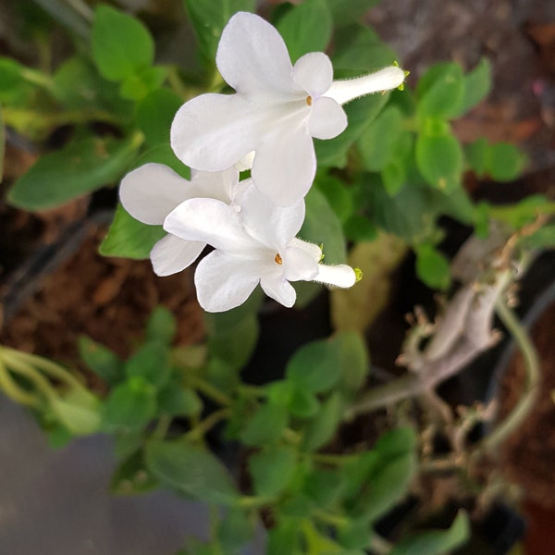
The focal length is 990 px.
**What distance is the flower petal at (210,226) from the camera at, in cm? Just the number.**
14.1

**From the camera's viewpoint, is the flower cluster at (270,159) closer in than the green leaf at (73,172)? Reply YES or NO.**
YES

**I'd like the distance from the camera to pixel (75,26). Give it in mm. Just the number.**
242

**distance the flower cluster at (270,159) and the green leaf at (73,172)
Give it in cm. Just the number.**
9.6

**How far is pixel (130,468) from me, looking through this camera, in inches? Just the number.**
10.7

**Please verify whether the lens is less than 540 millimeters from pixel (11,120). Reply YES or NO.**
YES

